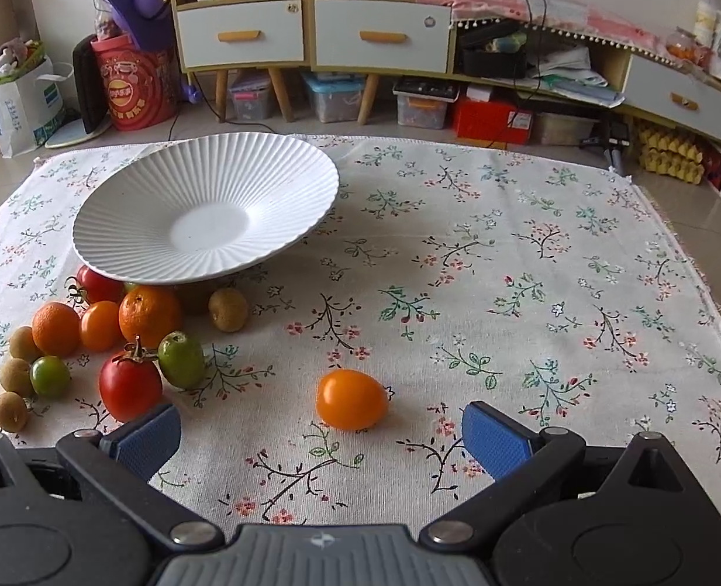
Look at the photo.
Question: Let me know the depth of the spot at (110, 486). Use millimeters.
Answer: 60 mm

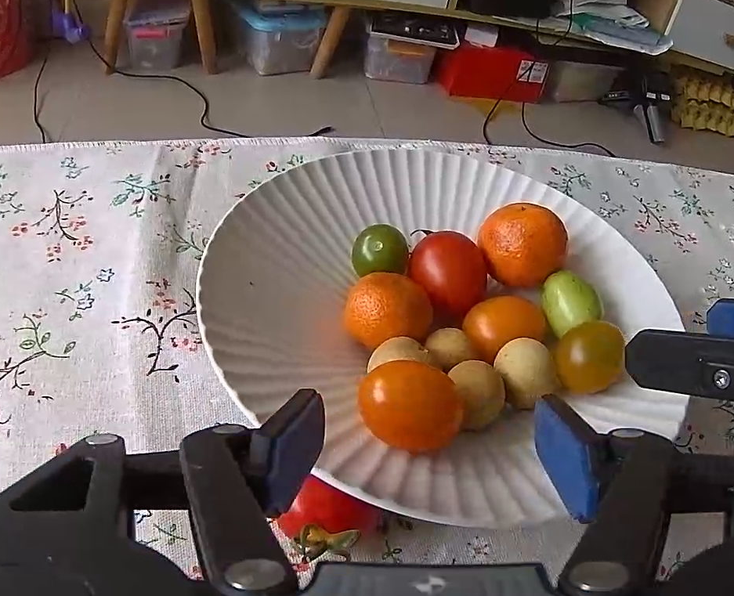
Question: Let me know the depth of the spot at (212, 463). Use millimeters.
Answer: 92 mm

